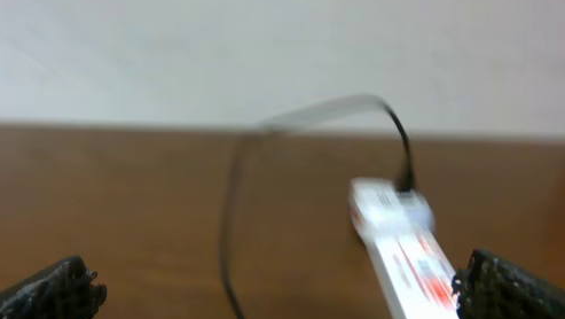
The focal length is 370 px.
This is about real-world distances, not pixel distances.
Q: I'd like to know the distance between the point at column 187, row 14 and the point at column 564, row 281. Tell me briefly.
A: Close to 55.5 centimeters.
Q: I'd like to know the distance between the point at column 447, row 173 and the point at column 423, row 108. Tell me briefly.
A: Close to 14.9 centimeters.
Q: I'd like to know the distance between the point at column 249, row 222 and the point at column 431, row 230. Tell me briefly.
A: Close to 20.1 centimeters.
Q: Which one is closer to the lens, the point at column 249, row 222 or the point at column 447, row 173, in this image? Answer in a sentence.
A: The point at column 249, row 222 is nearer the lens.
Q: Is the point at column 187, row 14 less than 42 centimeters out from the lens? (yes/no)
A: No
Q: How much farther off is the point at column 423, row 108 than the point at column 431, row 230? Tell me briefly.
A: About 21.4 centimeters.
Q: Camera-to-point at column 42, row 218 range? Tell me briefly.
A: About 39.6 centimeters.
Q: how far away is the point at column 564, row 281 from the camera in this shot
Answer in a sentence.
A: It's 36.0 centimeters away.
